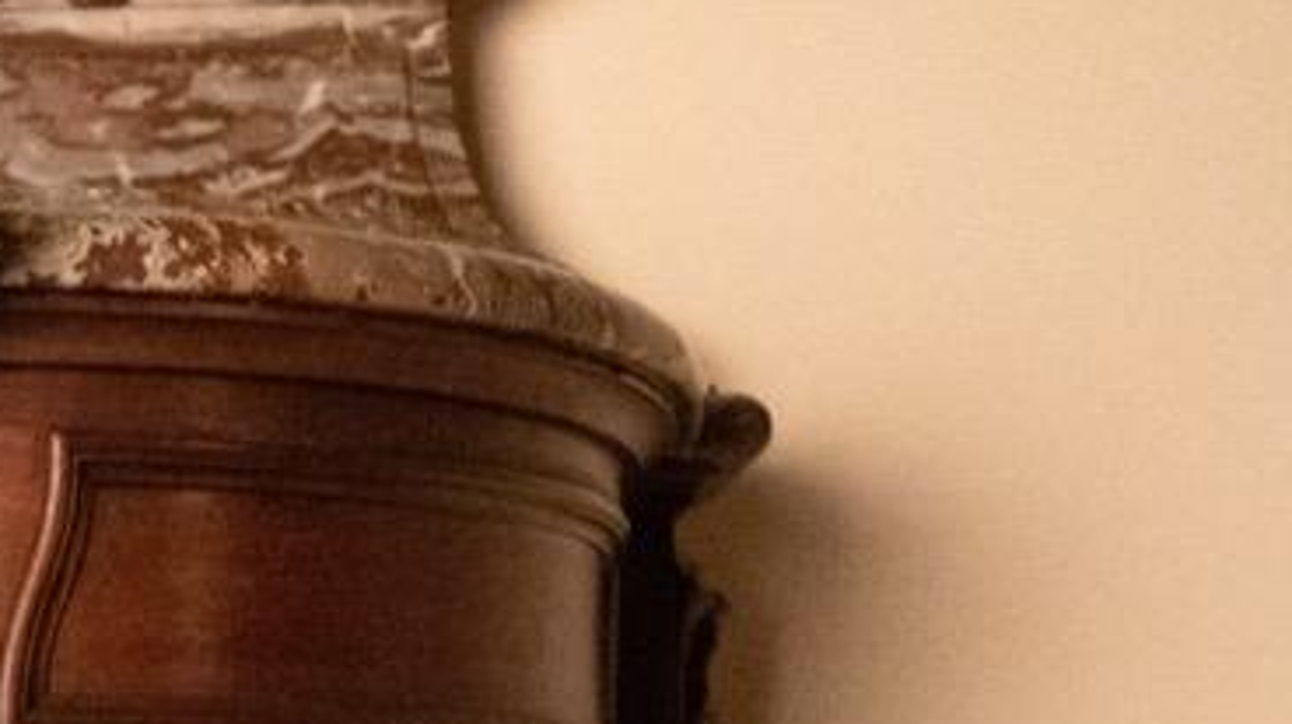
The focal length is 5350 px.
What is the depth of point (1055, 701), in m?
1.794
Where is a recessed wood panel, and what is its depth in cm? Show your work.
Pixel: (295, 606)
Opposite edges: (22, 599), (589, 592)
Apparent size = √((589 - 22)² + (599 - 592)²) = 567 px
Real size ≈ 14.7 cm
Distance from the camera = focal length × real size / apparent size = 5350 × 14.7 / 567 = 138.7 cm
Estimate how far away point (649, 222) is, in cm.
178.4
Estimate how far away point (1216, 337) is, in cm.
178.2
